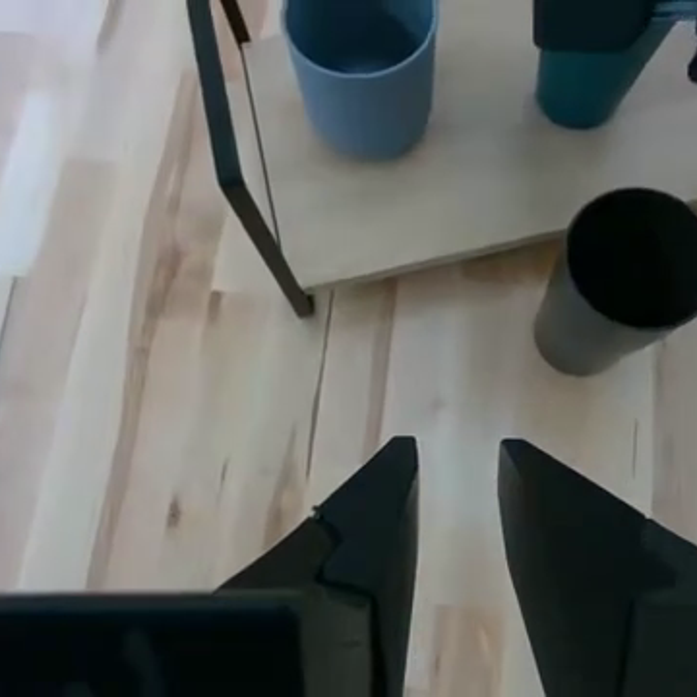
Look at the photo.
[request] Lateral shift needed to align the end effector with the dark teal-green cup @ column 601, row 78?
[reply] Right 10.7 cm.
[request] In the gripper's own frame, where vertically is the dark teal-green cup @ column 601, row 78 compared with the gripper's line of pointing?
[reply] Up 8.3 cm.
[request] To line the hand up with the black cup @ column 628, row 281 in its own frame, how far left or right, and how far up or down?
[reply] Right 12.1 cm; down 2.9 cm.
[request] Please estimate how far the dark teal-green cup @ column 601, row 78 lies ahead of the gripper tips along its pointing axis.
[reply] About 30.7 cm.
